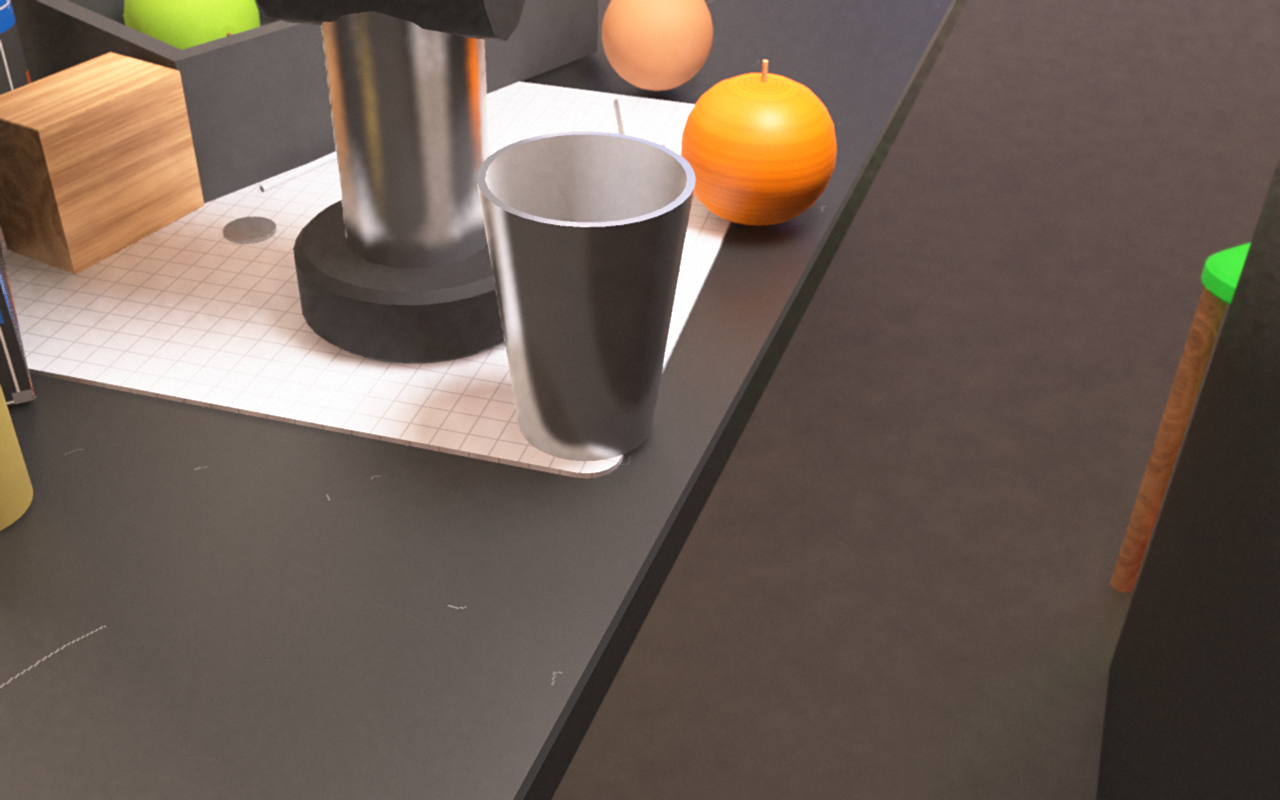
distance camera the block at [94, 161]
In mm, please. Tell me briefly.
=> Roughly 590 millimeters.
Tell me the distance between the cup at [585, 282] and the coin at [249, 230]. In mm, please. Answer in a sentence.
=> I'd say 262 millimeters.
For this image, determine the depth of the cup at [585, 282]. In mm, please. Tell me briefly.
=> Around 442 millimeters.
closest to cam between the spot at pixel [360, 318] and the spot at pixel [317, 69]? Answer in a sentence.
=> The nearer one is the spot at pixel [360, 318].
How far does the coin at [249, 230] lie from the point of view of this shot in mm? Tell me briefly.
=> Maybe 636 millimeters.
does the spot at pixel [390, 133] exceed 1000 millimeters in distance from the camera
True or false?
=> False
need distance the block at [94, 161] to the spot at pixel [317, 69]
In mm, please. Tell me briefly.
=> Looks like 137 millimeters.
